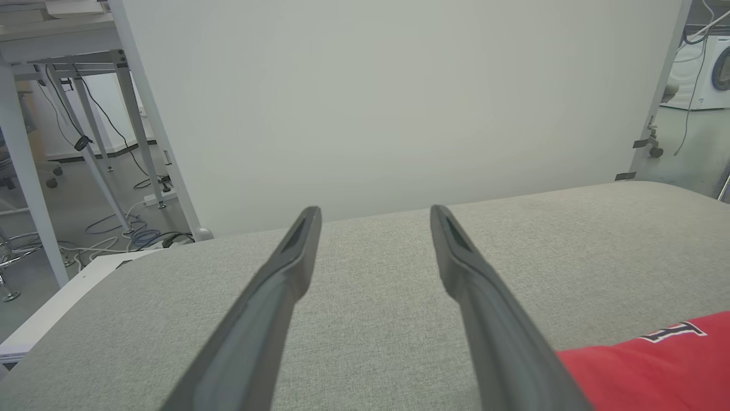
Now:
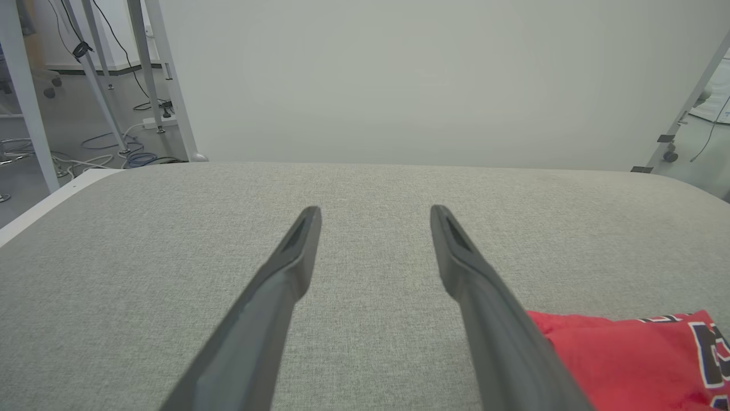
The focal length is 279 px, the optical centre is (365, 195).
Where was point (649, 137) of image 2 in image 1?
[623, 143]
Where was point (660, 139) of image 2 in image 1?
[635, 145]
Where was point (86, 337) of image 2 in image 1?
out of view
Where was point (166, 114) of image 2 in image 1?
[166, 188]
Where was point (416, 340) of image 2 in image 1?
[426, 396]
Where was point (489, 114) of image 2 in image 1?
[468, 150]
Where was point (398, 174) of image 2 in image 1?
[391, 225]
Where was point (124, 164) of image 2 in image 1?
[129, 245]
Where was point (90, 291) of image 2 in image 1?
[118, 391]
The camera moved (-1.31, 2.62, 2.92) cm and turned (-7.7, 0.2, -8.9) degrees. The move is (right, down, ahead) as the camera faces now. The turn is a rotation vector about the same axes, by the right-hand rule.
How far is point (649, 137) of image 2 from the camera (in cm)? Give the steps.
Match in image 1: (623, 143)
Lens distortion: too large to triangulate
Depth ~ 67.7 cm
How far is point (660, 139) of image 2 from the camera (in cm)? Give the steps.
Match in image 1: (635, 145)
Lens distortion: too large to triangulate
Depth ~ 68.1 cm
